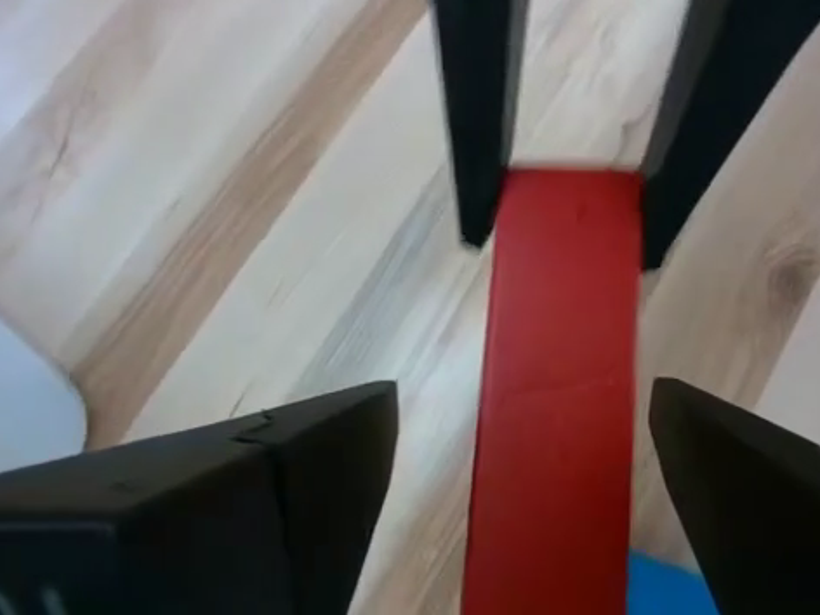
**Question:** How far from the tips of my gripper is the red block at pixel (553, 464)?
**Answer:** 0.9 in in a straight line.

